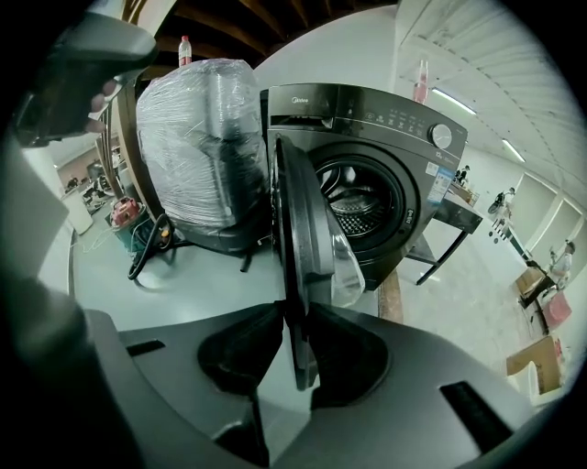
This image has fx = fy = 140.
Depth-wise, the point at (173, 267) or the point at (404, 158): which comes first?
point at (404, 158)
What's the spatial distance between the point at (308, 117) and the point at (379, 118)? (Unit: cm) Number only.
18.4
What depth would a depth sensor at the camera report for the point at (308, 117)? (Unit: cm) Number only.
31.0
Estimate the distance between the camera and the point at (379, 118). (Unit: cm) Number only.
25.1
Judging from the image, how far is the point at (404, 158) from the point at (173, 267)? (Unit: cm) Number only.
132.5
